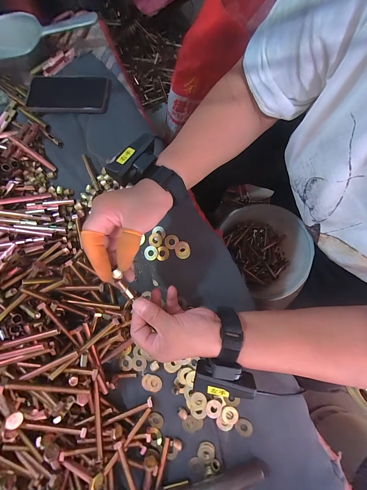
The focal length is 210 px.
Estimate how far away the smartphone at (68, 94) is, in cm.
41.9
